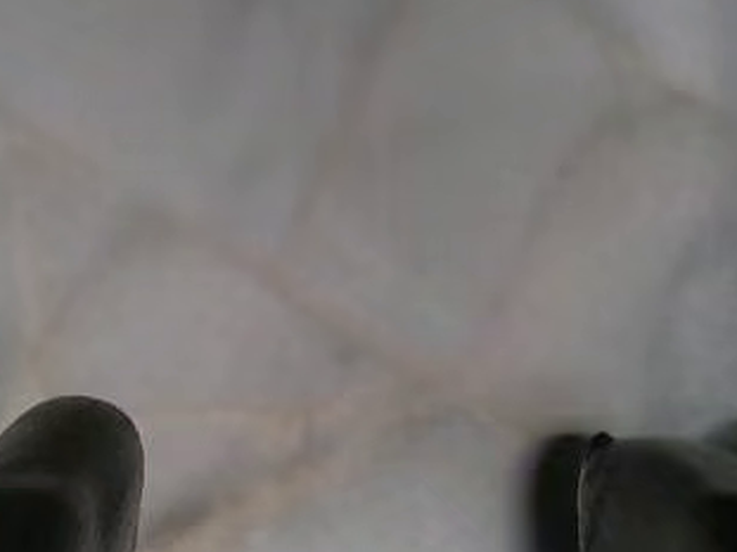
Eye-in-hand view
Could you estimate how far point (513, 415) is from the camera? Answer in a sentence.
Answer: As far as I can tell, point (513, 415) is 0.656 m from the camera.
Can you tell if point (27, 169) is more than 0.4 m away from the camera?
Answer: Yes.
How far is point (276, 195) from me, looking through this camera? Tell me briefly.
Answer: Looking through the camera, point (276, 195) is about 0.676 m away.
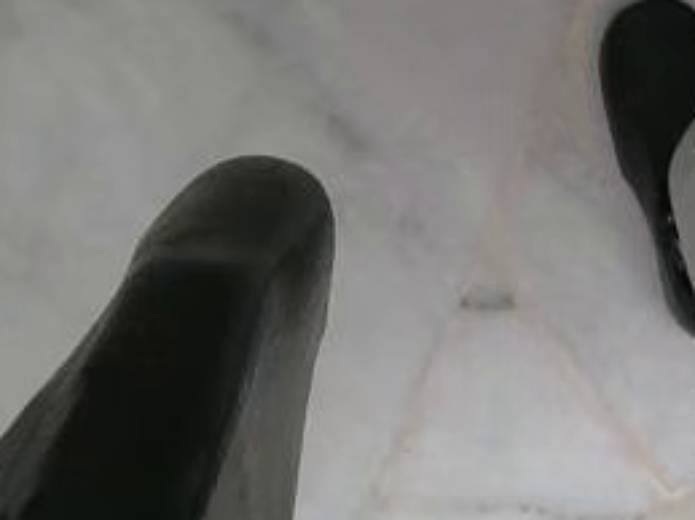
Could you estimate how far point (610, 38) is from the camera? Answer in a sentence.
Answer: As far as I can tell, point (610, 38) is 0.595 m from the camera.
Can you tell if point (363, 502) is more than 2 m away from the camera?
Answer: No.
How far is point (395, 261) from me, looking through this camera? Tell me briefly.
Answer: Looking through the camera, point (395, 261) is about 0.651 m away.
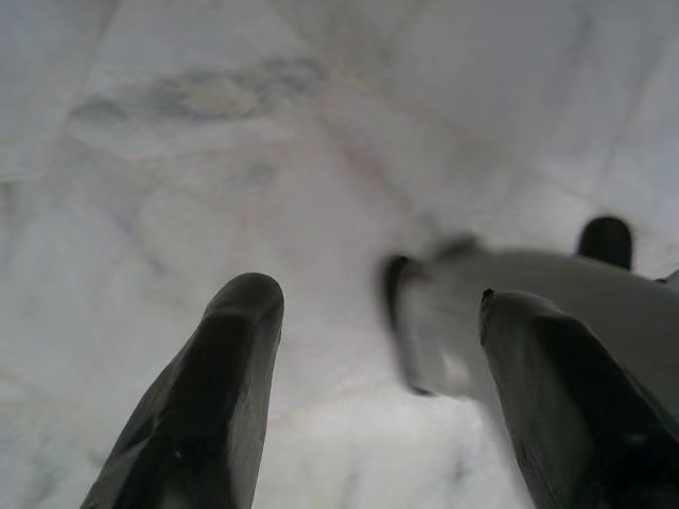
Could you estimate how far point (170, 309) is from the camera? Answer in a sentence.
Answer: As far as I can tell, point (170, 309) is 0.650 m from the camera.
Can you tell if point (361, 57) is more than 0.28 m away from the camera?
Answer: Yes.
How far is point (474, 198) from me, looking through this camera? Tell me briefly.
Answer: Looking through the camera, point (474, 198) is about 0.606 m away.
